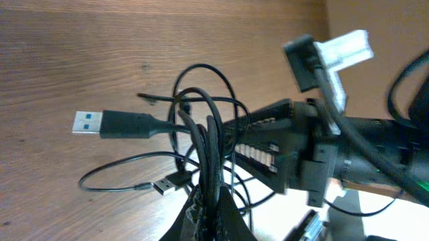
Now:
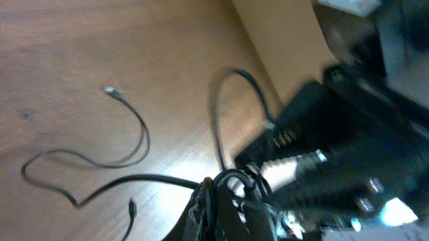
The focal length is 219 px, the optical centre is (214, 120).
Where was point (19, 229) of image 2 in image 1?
[117, 146]
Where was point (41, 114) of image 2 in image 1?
[152, 68]
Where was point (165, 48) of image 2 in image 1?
[254, 43]
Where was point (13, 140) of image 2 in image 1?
[131, 82]
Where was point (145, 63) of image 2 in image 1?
[234, 51]
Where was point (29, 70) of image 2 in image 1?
[154, 33]
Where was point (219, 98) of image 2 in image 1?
hidden
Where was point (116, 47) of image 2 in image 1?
[216, 32]
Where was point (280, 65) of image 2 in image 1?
[355, 90]
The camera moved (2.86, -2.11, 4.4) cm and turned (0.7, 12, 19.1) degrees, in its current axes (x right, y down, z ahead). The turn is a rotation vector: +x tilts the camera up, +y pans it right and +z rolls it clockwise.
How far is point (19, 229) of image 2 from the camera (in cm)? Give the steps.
In image 1: (117, 146)
Lens distortion: small
Without the rotation = (117, 146) rotated by (-0.7, -12, -19.1) degrees = (73, 194)
Parallax in x = 73 - 19 = 54 px
Pixels from centre = 73 - 214 = -141 px
Depth = (focal length * move right - pixels from centre * move ahead) / parallax = (219 * 2.86 - (-141) * 4.4) / 54 = (626.34 - (-620.4)) / 54 = 1246.74 / 54 = 23.1 cm
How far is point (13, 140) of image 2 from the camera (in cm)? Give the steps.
In image 1: (131, 82)
Lens distortion: small
Without the rotation = (131, 82) rotated by (-0.7, -12, -19.1) degrees = (65, 121)
Parallax in x = 65 - 13 = 52 px
Pixels from centre = 65 - 214 = -149 px
Depth = (focal length * move right - pixels from centre * move ahead) / parallax = (219 * 2.86 - (-149) * 4.4) / 52 = (626.34 - (-655.6)) / 52 = 1281.94 / 52 = 24.7 cm
